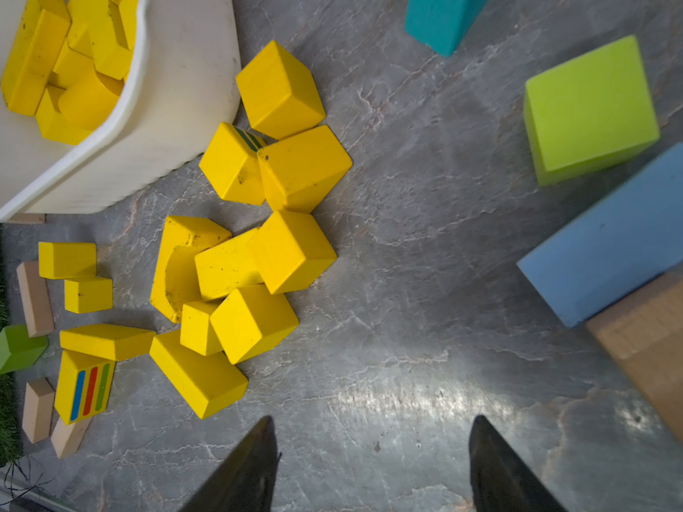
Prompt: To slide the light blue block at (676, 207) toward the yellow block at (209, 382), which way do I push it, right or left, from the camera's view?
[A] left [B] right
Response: [A] left

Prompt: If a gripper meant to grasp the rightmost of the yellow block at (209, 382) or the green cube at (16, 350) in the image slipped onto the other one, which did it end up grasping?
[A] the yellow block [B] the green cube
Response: [B] the green cube

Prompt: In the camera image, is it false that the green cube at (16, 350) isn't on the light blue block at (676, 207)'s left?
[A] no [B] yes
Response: [B] yes

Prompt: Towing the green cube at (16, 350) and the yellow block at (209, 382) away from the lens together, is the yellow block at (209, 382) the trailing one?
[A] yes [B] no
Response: [A] yes

